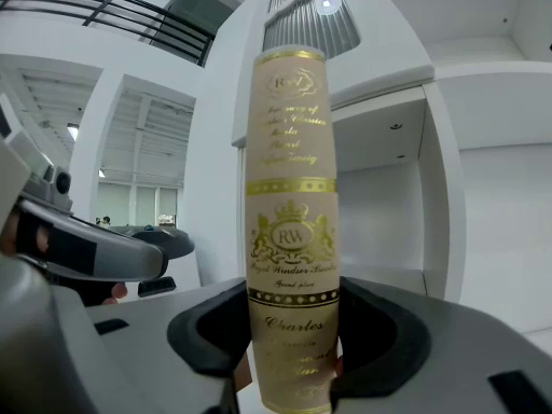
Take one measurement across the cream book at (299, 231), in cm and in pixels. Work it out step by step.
Physical size ≈ 4.1 cm
Edges: (245, 232), (337, 231)
Size in the image = √((337 − 245)² + (232 − 231)²) = 92 px
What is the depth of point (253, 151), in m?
0.073
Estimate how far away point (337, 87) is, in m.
0.149
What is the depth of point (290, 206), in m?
0.065
